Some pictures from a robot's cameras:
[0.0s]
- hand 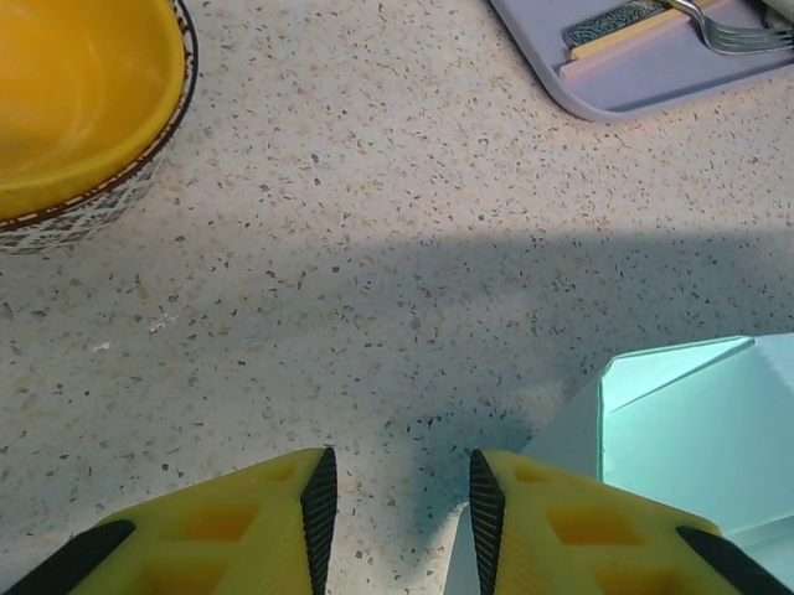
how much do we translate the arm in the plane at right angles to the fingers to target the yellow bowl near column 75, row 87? Left 108 mm, up 63 mm.
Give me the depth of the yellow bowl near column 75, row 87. 155 mm.
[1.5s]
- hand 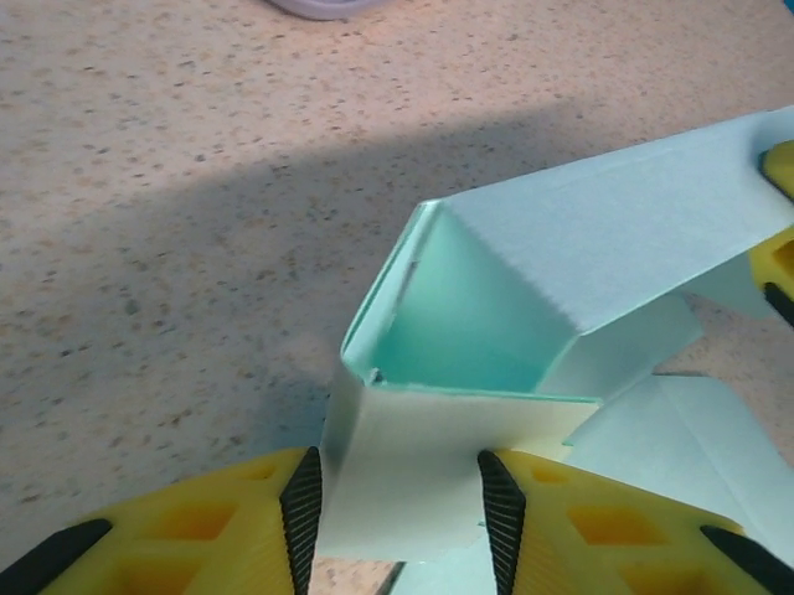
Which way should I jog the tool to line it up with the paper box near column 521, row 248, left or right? Right.
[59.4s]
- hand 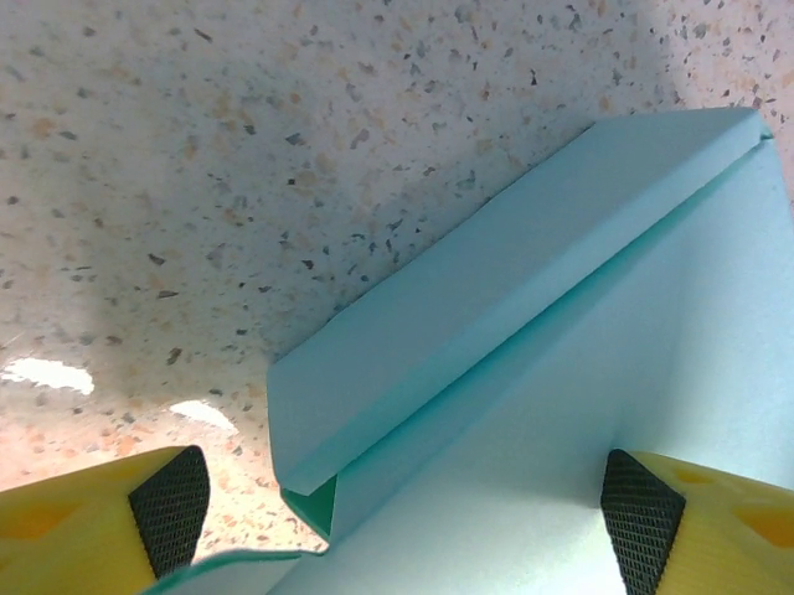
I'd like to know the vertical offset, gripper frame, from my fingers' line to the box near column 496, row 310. Up 34 mm.
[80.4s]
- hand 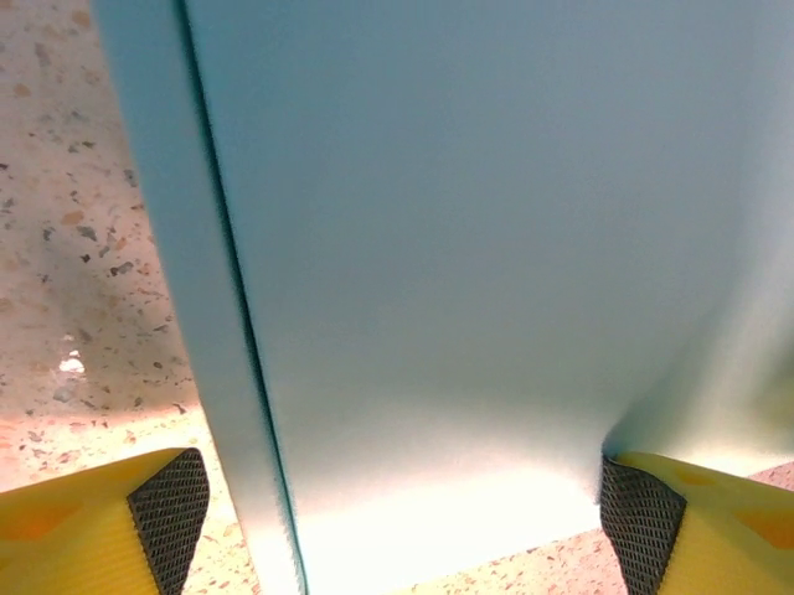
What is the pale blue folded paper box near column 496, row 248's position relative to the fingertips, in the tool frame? Right 13 mm, up 48 mm, back 4 mm.
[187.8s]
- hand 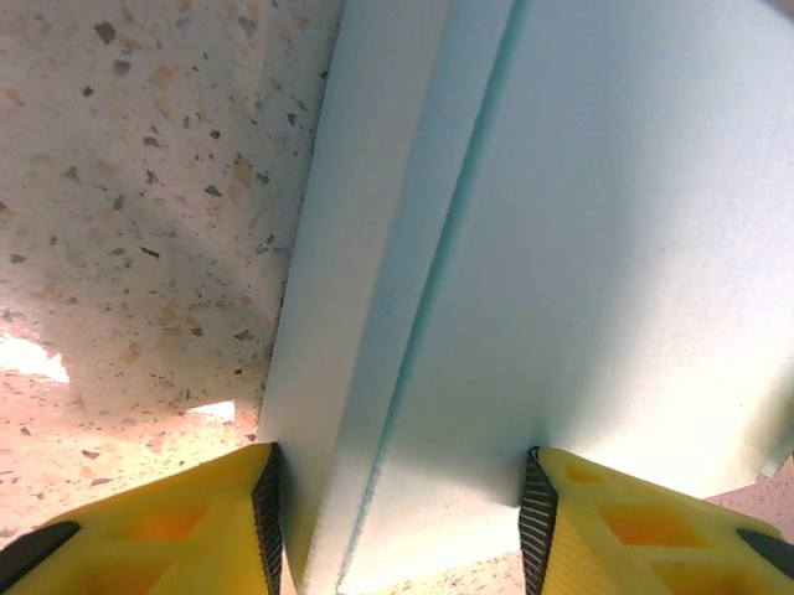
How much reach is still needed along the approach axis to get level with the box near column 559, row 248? 9 mm.
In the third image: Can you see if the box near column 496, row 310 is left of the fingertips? No.
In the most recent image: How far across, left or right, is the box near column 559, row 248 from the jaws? Right 26 mm.
